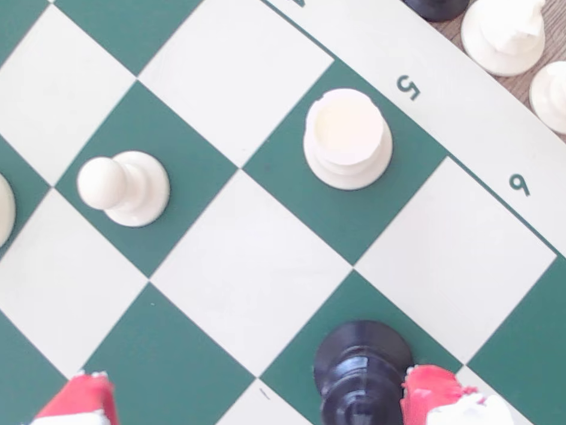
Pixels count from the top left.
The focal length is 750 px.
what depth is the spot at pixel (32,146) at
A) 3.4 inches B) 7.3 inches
B
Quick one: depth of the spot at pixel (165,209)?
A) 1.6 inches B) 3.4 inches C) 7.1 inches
C
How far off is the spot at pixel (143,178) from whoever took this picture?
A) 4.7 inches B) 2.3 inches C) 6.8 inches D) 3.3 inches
C
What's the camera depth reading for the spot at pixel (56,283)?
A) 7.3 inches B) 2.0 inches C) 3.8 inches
A
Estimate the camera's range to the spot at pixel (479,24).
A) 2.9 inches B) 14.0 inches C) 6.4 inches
C
